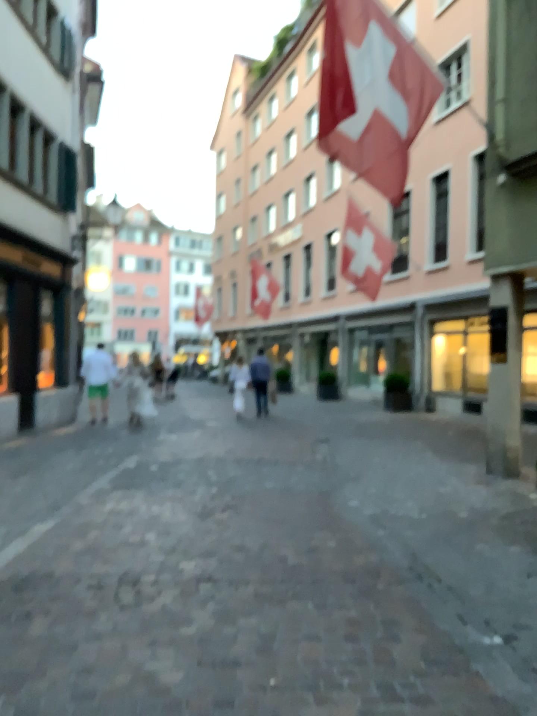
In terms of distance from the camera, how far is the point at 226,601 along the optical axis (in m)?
3.28

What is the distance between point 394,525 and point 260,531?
1112 millimetres

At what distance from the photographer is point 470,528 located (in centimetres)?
484

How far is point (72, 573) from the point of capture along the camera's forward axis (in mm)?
3684

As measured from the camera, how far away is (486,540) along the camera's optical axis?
458cm

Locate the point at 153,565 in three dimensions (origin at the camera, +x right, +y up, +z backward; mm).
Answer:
(-716, -1354, -3822)

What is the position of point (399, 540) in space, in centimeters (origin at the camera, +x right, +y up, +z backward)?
(99, -142, -455)

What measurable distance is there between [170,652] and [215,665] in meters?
0.24

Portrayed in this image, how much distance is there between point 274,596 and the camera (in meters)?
3.38

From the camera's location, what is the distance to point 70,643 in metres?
2.79

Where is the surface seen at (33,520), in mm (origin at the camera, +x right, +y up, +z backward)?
(-1826, -1328, -4734)

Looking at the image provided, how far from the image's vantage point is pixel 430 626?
3.10 meters

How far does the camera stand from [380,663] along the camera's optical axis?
8.81 feet

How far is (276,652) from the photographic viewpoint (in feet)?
8.95
